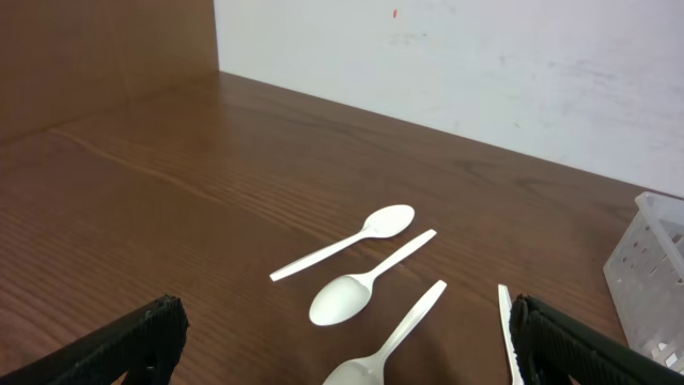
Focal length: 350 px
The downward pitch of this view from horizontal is 35°.
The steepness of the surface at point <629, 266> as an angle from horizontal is 82°.
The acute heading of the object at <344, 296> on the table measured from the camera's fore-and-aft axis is 44°.
